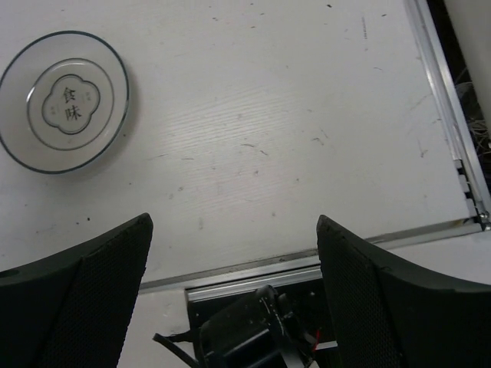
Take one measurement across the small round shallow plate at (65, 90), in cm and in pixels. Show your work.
Actual span ≈ 19.5 cm
Edge pixels: (64, 31), (64, 172)
Span in the image = 172 - 31 = 141 px
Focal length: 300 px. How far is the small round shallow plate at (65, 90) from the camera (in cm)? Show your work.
Distance = focal length * actual span / span in the image = 300 * 19.5 / 141 = 41.5 cm
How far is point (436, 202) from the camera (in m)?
0.343
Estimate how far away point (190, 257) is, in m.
0.373
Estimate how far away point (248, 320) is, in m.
0.229
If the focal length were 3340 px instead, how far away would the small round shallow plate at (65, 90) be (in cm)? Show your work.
Distance = focal length * actual span / span in the image = 3340 * 19.5 / 141 = 461.9 cm
